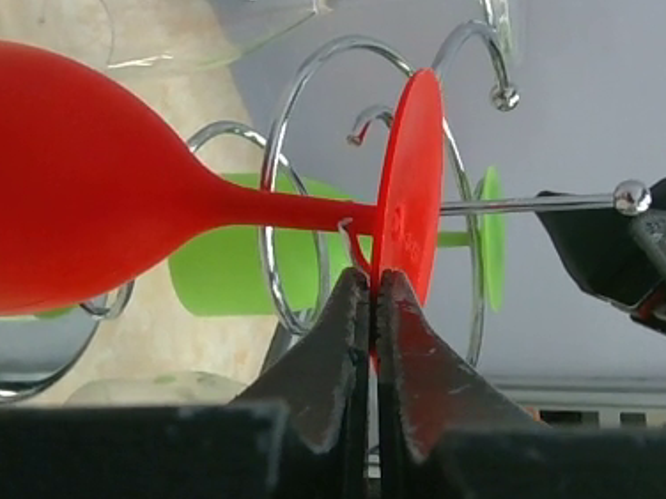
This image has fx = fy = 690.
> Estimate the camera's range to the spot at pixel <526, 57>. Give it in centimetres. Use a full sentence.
The spot at pixel <526, 57> sits 58.1 cm from the camera.
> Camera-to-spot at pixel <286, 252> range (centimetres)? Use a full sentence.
In camera coordinates, the spot at pixel <286, 252> has a depth of 35.6 cm.
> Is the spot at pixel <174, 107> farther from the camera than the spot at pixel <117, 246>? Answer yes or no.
Yes.
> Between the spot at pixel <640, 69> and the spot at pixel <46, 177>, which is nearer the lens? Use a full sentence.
Between the spot at pixel <46, 177> and the spot at pixel <640, 69>, the one more in the foreground is the spot at pixel <46, 177>.
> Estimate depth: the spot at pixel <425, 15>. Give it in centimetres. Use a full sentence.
The camera's distance to the spot at pixel <425, 15> comes out to 57.1 cm.
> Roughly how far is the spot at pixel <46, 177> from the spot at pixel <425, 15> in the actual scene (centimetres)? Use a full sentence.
The distance from the spot at pixel <46, 177> to the spot at pixel <425, 15> is 46.6 cm.
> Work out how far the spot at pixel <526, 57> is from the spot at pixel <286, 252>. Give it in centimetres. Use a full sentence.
The spot at pixel <526, 57> and the spot at pixel <286, 252> are 34.0 cm apart.
